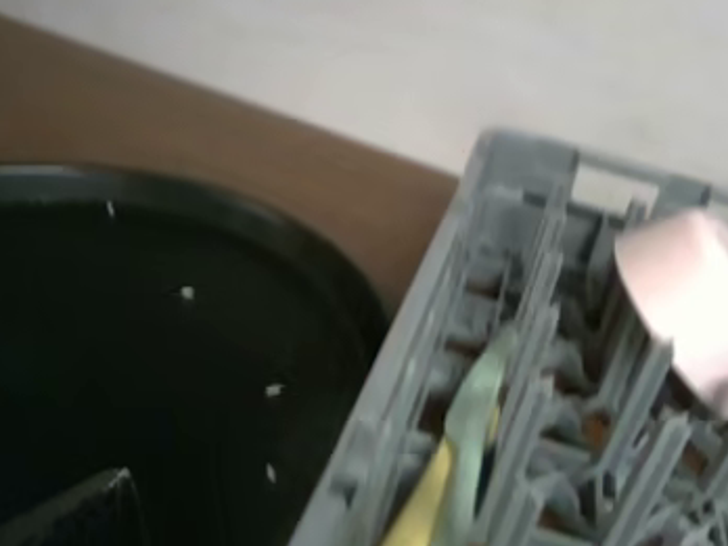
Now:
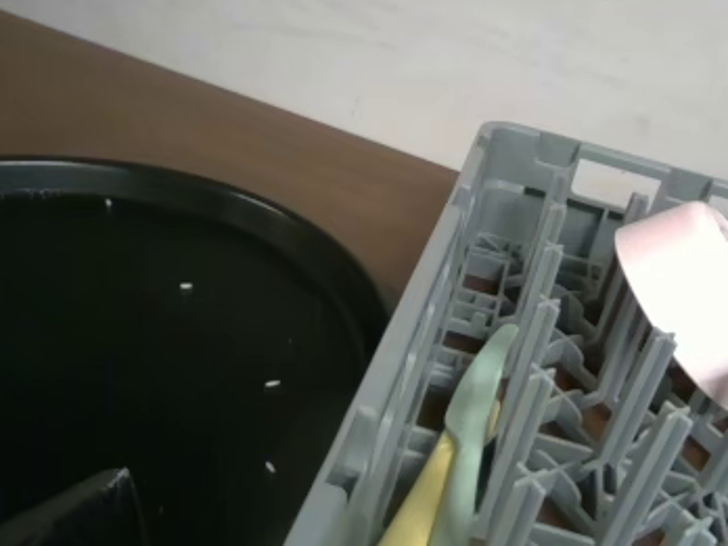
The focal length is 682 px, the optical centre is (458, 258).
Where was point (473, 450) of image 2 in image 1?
[473, 457]
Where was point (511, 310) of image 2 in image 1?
[511, 316]
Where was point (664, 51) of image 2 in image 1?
[663, 57]
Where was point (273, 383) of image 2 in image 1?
[273, 390]
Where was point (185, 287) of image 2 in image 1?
[186, 293]
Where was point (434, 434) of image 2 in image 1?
[433, 440]
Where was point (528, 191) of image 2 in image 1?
[527, 197]
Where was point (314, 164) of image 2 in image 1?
[315, 169]
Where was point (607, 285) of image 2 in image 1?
[607, 292]
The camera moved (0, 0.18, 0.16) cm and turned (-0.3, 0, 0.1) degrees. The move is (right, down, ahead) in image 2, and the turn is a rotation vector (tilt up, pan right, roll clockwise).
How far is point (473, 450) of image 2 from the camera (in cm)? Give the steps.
Same point in image 1: (473, 457)
Lens distortion: small
Without the rotation = (473, 457) rotated by (0.3, 0, -0.1) degrees = (473, 453)
Parallax in y = 453 - 450 = 3 px, too small to triangulate
Depth by eye ≈ 29.0 cm
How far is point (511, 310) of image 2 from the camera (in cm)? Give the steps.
Same point in image 1: (511, 316)
Lens distortion: small
Without the rotation = (511, 316) rotated by (0.3, 0, -0.1) degrees = (511, 312)
Parallax in y = 312 - 310 = 2 px, too small to triangulate
Depth by eye ≈ 43.3 cm
